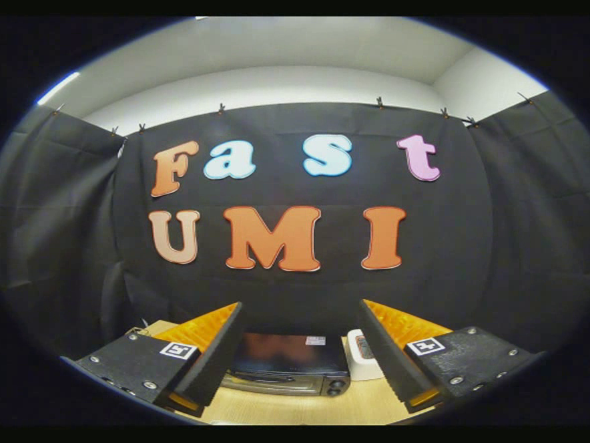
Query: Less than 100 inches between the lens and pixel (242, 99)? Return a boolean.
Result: True
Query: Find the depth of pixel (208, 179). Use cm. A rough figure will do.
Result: 93 centimeters
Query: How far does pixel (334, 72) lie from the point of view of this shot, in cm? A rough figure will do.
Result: 138 centimeters
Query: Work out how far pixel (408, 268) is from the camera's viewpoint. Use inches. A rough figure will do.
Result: 32 inches
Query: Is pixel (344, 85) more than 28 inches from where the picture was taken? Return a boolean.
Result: True
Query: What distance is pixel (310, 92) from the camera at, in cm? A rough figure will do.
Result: 134 centimeters
